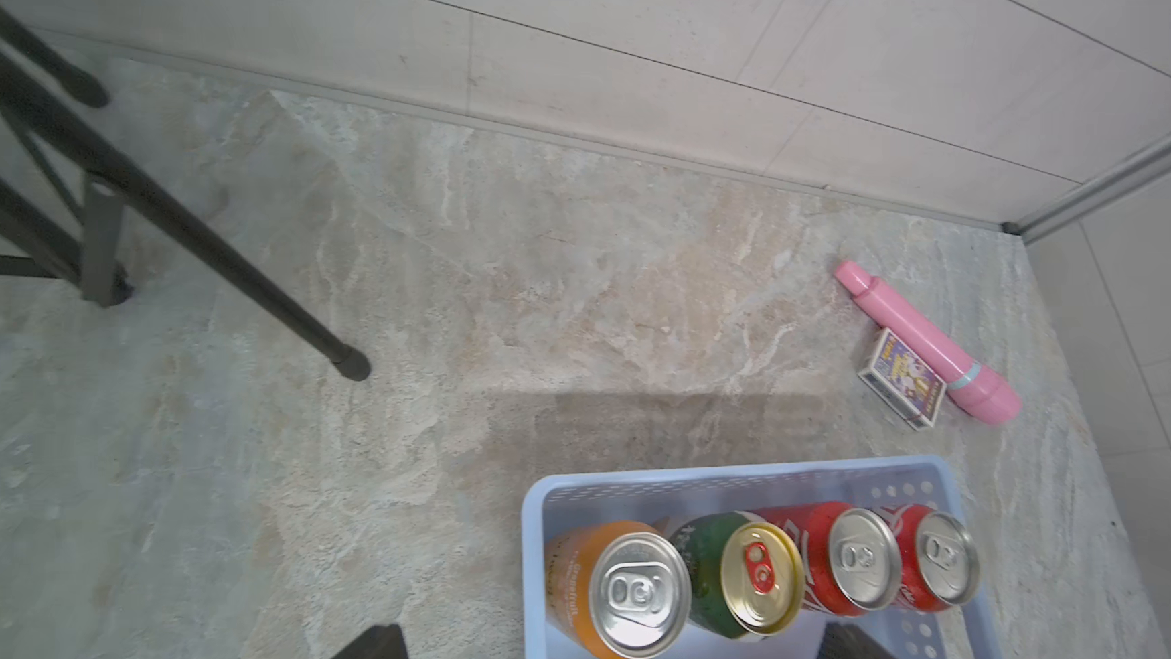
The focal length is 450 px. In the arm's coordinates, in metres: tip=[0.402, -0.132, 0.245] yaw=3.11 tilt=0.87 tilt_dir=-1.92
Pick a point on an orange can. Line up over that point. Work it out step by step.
Orange can: pixel (617, 584)
Going straight down, the gripper lands at: (495, 585)
Offset right in the picture ≈ 0.044 m
Offset up in the picture ≈ 0.004 m
Picture right, in the arm's axes = (cos(yaw), sin(yaw)) = (cos(3.11), sin(3.11)) = (-1.000, 0.032)
Picture up, in the arm's axes = (-sin(yaw), cos(yaw)) = (-0.032, -1.000)
Move = offset right × picture right + offset up × picture up = 0.044 × (-1.000, 0.032) + 0.004 × (-0.032, -1.000) = (-0.044, -0.003) m
New position = tip + move = (0.402, -0.132) + (-0.044, -0.003) = (0.358, -0.135) m
Length of the move = √((-0.044)² + (-0.003)²) = 0.044 m
Lined up already (within 0.02 m)? 0.044 ≥ 0.02, so no
